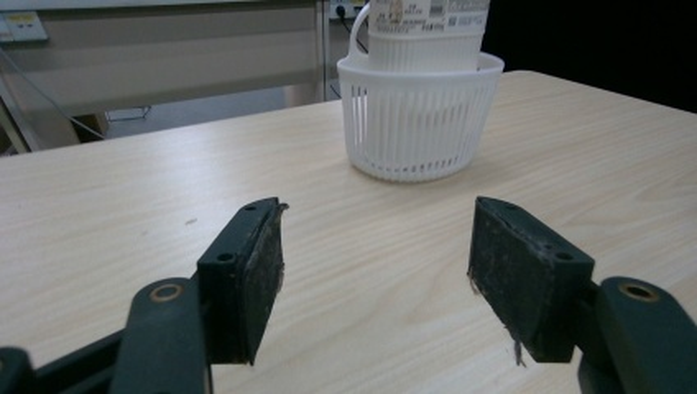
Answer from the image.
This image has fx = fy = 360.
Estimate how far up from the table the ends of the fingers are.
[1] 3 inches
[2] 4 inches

[2] 4 inches

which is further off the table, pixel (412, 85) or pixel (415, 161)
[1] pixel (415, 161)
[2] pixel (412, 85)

[2] pixel (412, 85)

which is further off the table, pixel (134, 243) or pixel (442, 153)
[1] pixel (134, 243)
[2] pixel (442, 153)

[2] pixel (442, 153)

